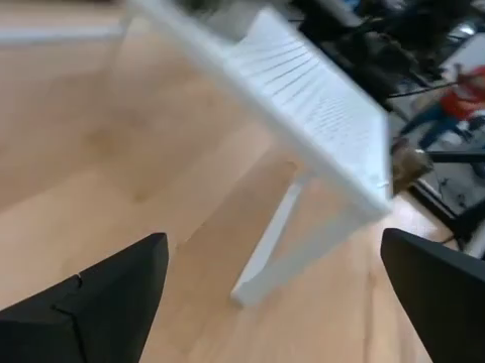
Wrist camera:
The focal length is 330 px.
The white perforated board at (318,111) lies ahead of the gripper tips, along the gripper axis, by 0.121 meters.
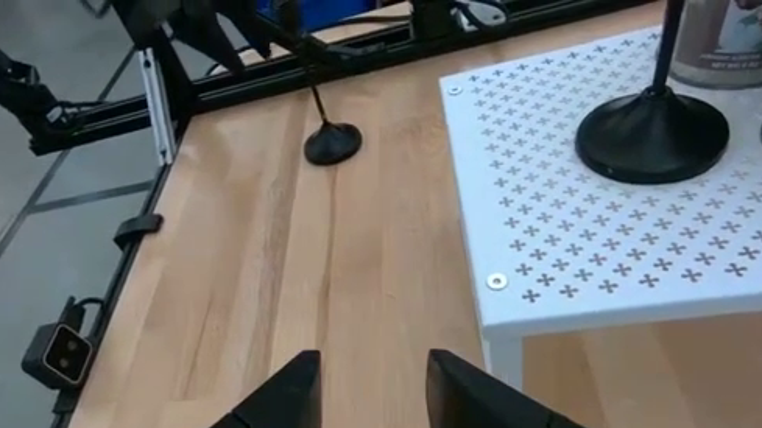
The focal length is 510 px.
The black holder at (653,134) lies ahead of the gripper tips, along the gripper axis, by 0.165 meters.
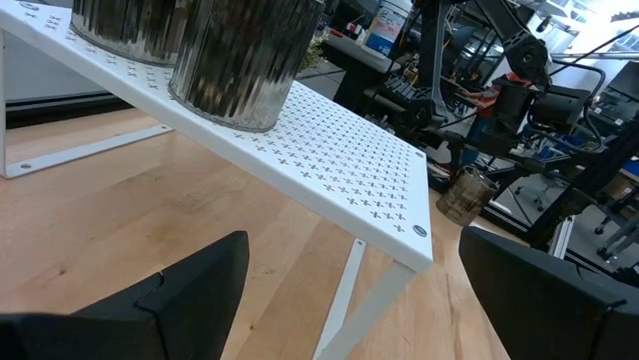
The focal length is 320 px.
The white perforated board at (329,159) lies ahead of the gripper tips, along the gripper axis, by 0.130 meters.
